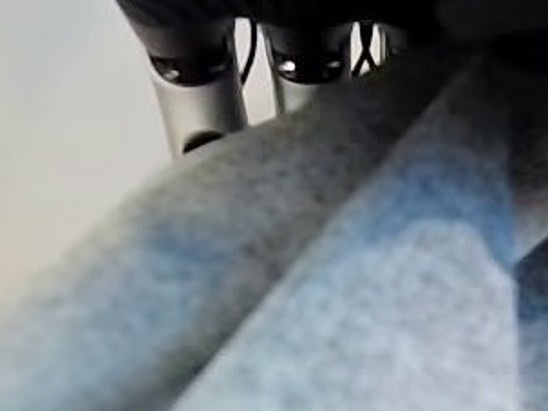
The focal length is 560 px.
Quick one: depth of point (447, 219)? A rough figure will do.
about 8 centimeters
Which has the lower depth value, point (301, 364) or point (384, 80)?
point (301, 364)
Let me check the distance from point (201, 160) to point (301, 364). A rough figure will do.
about 3 centimeters
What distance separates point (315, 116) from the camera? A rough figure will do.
about 9 centimeters
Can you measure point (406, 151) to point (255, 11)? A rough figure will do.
about 3 centimeters
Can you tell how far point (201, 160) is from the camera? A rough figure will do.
about 9 centimeters
